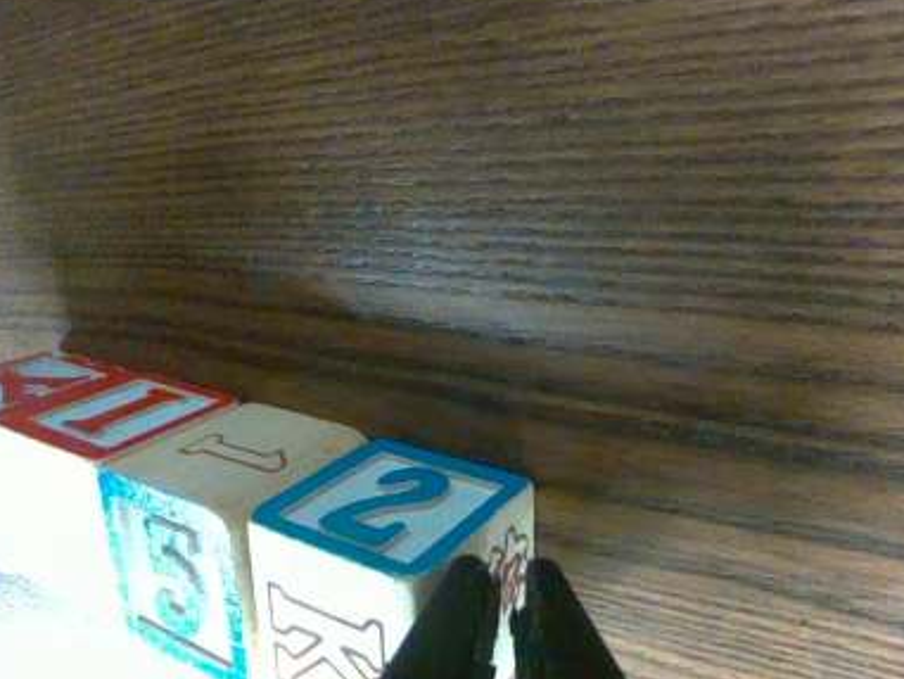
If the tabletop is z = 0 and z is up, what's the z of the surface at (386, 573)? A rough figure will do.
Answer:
3 cm.
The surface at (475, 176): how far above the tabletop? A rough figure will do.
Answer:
0 cm.
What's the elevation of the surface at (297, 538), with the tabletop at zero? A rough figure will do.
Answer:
3 cm.
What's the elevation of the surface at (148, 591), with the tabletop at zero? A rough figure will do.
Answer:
3 cm.
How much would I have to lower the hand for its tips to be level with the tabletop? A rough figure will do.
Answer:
2 cm.
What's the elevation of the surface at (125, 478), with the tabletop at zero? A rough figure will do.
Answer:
3 cm.
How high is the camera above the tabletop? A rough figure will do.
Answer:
9 cm.
